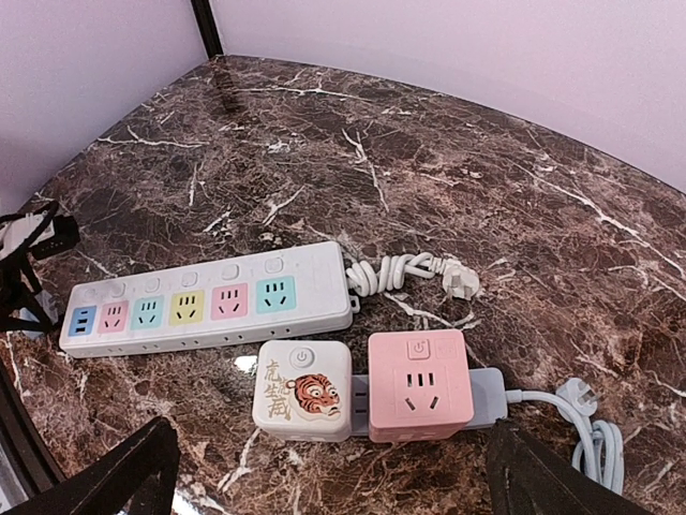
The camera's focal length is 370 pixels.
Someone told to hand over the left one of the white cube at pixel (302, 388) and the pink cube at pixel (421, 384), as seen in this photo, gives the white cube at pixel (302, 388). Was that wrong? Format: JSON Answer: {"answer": "no"}
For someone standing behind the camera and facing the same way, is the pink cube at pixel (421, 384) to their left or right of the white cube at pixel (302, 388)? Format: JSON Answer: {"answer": "right"}
